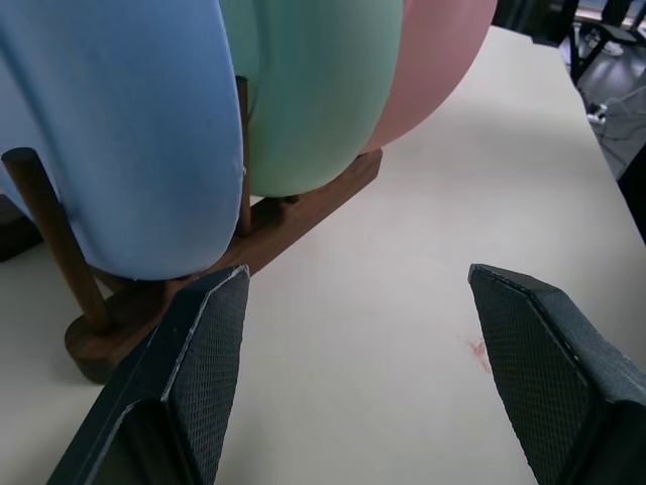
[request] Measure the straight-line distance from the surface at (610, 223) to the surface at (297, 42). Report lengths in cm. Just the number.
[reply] 26.1
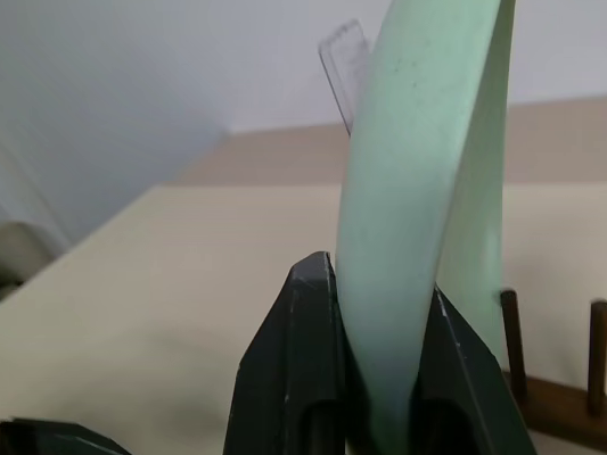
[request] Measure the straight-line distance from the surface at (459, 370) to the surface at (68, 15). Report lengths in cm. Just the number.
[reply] 109.0
